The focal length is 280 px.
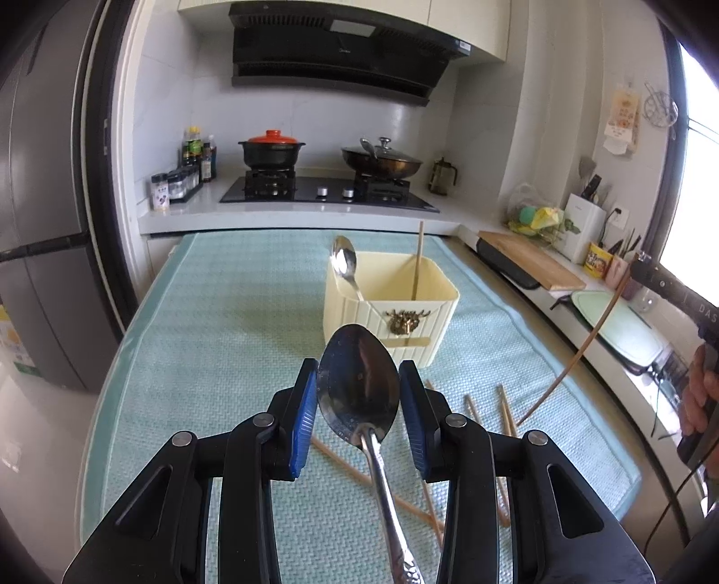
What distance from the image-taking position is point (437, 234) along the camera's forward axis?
0.914 m

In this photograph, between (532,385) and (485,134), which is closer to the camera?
(532,385)

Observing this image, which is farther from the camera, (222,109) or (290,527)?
(222,109)

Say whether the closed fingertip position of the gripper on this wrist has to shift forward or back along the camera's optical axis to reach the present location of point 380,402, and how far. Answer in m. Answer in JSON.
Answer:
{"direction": "back", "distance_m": 0.031}

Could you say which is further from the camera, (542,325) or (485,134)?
(485,134)

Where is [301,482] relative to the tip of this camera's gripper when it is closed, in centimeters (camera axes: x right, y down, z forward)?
(-5.9, 15.8, 11.0)

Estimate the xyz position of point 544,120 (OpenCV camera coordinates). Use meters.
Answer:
(0.786, -0.747, 0.787)

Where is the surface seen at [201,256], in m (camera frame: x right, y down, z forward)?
(-0.372, -0.099, 0.585)

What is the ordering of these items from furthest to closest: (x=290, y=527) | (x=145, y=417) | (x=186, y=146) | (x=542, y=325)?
(x=186, y=146) → (x=542, y=325) → (x=145, y=417) → (x=290, y=527)

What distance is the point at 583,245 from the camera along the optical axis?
78.5 centimetres

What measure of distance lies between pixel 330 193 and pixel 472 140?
2.420ft

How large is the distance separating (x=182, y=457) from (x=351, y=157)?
105.0 centimetres

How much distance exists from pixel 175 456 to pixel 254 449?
2.4 cm

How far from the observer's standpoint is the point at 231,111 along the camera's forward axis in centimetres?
94.3

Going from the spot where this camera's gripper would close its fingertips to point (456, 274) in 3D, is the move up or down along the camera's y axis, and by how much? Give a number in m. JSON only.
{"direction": "up", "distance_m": 0.095}

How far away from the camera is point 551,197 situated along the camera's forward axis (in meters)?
0.875

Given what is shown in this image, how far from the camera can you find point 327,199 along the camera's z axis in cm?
86.5

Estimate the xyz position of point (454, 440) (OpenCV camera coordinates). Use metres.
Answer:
(0.029, 0.043, 0.072)

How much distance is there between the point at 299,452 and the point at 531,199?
1.174 metres

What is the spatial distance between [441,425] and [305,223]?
75.1 cm

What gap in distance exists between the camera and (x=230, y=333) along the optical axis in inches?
15.86

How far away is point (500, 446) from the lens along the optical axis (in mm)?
68

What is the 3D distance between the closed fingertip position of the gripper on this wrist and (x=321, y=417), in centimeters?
21.9

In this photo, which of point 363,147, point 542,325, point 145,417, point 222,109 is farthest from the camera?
point 222,109

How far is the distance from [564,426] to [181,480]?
0.491 metres

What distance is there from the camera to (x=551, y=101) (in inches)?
28.75

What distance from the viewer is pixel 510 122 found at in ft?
2.673
